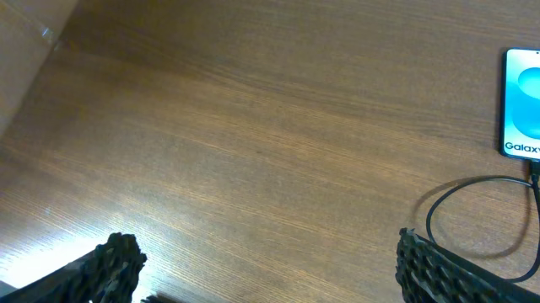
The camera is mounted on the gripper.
With respect to the gripper, is the phone located on the left or on the right?
That's right.
How far should the end effector advance along its axis to be level with the phone in mm?
Roughly 278 mm.
